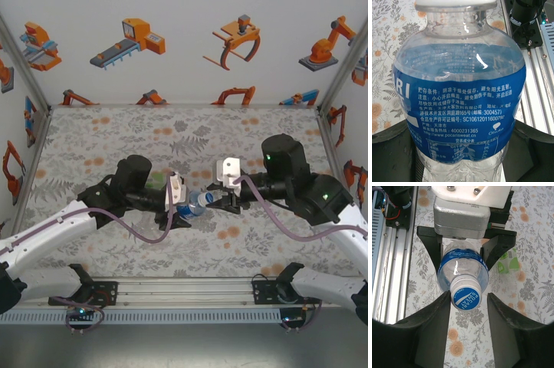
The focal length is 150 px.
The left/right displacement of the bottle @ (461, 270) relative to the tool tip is 0.008m left.
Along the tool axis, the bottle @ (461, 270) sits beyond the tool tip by 0.030m.
